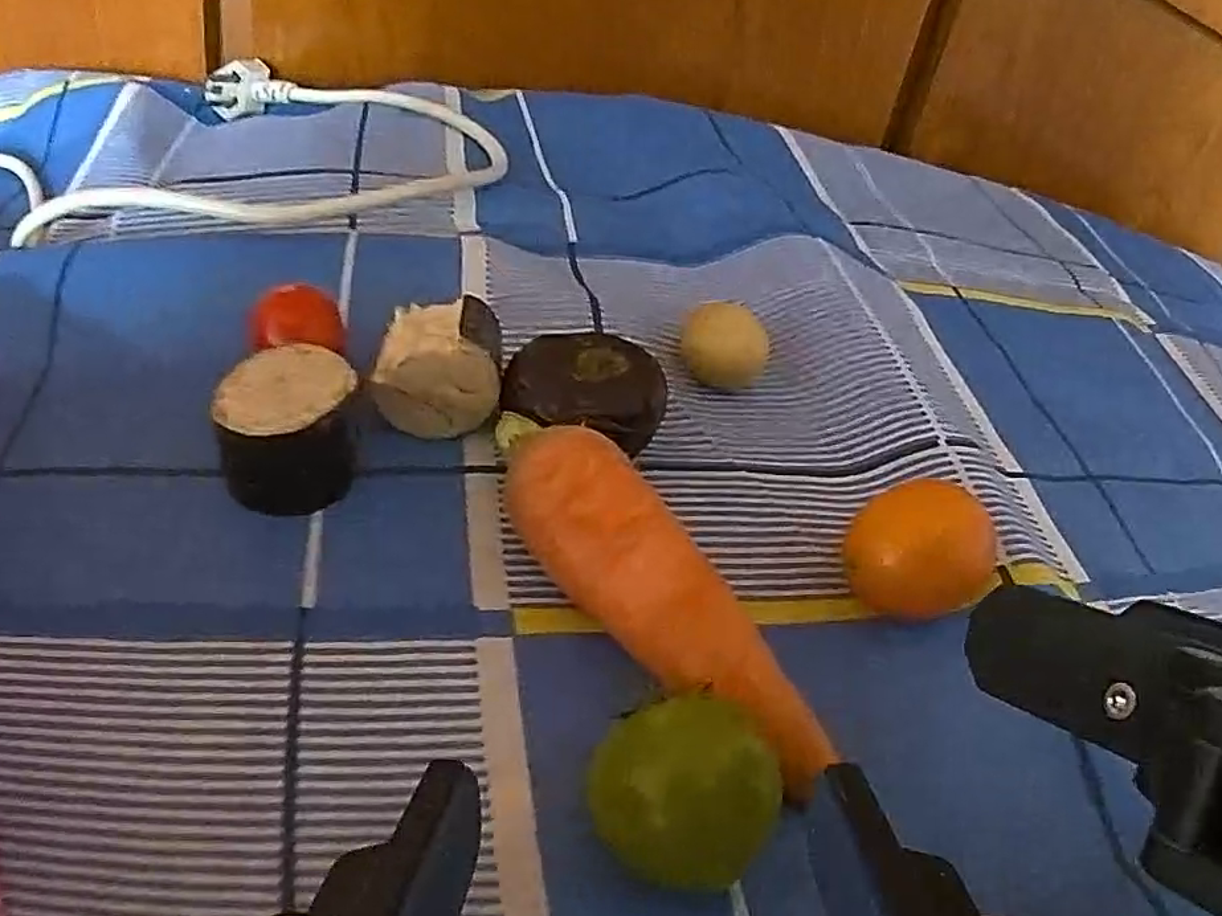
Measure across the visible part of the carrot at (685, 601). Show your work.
Physical size ≈ 2.3 cm
Endpoints: (625, 649), (720, 575)
Size in the image = √((720 - 625)² + (649 - 575)²) = 120 px
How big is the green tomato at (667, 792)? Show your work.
Physical size ≈ 3.2 cm
Endpoints: (588, 792), (780, 792)
Size in the image = 780 - 588 = 192 px
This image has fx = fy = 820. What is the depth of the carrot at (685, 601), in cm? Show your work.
Depth = focal length × physical size / size in the image = 820 × 2.3 / 120 = 15.7 cm
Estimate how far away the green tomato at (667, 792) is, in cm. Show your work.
Depth = focal length × physical size / size in the image = 820 × 3.2 / 192 = 13.7 cm
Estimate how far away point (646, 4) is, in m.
0.343
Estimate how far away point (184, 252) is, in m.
0.212
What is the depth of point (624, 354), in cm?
20.6
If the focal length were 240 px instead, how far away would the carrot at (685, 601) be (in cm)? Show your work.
Depth = focal length × physical size / size in the image = 240 × 2.3 / 120 = 4.6 cm
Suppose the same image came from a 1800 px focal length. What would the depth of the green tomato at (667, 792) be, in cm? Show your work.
Depth = focal length × physical size / size in the image = 1800 × 3.2 / 192 = 30.0 cm
